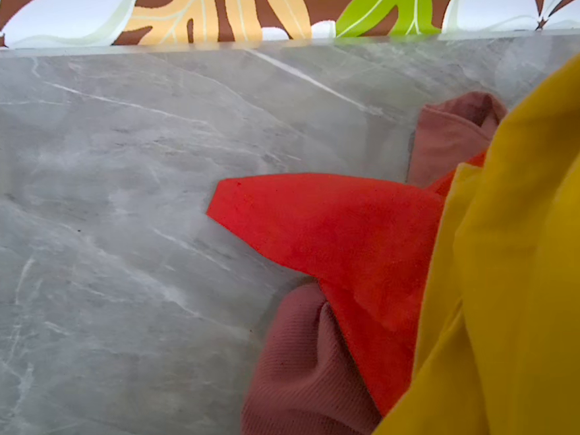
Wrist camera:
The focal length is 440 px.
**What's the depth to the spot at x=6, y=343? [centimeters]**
The spot at x=6, y=343 sits about 22.2 centimeters away.

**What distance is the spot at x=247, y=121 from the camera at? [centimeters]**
Depth: 33.3 centimeters.

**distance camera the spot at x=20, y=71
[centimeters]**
34.6 centimeters or so.

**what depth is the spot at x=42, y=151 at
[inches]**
Maybe 11.9 inches.

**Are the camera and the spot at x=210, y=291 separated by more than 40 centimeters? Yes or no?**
No.

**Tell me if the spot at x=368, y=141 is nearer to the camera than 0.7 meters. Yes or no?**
Yes.

